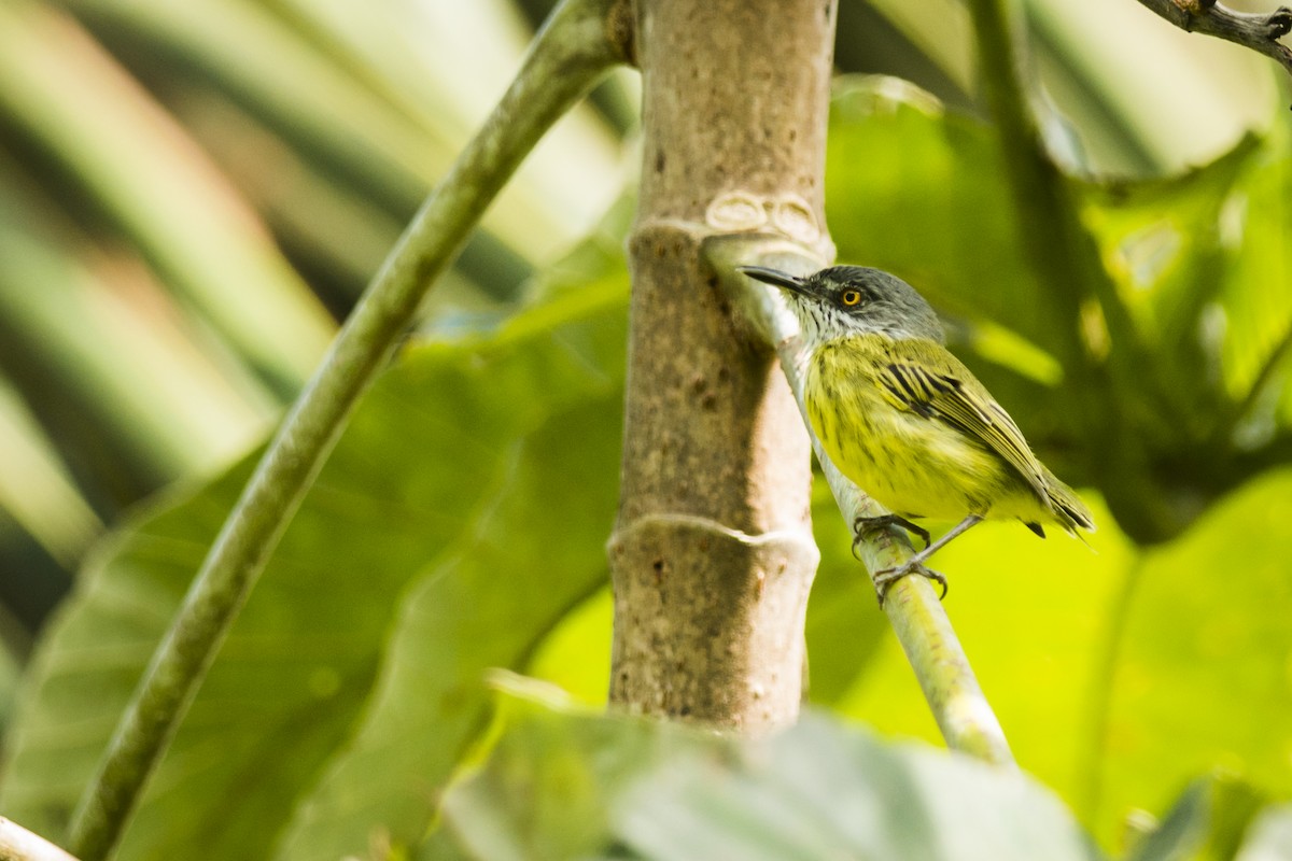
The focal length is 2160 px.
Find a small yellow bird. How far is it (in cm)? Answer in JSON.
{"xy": [912, 415], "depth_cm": 47.0}
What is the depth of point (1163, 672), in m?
0.52
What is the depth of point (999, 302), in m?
0.51
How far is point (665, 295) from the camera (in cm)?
38.5
